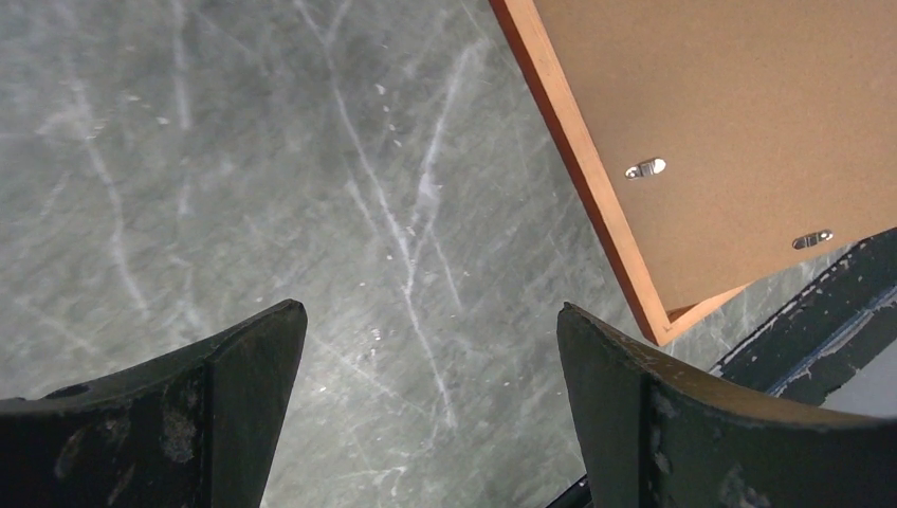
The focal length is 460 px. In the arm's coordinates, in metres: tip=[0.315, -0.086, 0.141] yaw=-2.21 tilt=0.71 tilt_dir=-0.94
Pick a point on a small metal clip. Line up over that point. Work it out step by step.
Small metal clip: pixel (808, 240)
Where the gripper would land: (383, 240)
Error right in the image: about 0.270 m
Error up in the image: about 0.000 m
Image right, in the arm's axes = (cos(yaw), sin(yaw)) = (cos(-2.21), sin(-2.21)) = (-0.597, -0.803)
Image up, in the arm's axes = (-sin(yaw), cos(yaw)) = (0.803, -0.597)
Move = error right * image right + error up * image up = 0.270 * (-0.597, -0.803) + 0.000 * (0.803, -0.597) = (-0.161, -0.217) m
New position = tip + move = (0.315, -0.086) + (-0.161, -0.217) = (0.154, -0.303) m
Length of the move = sqrt((-0.161)^2 + (-0.217)^2) = 0.270 m
Already lined up (within 0.02 m)? 0.270 >= 0.02, so no
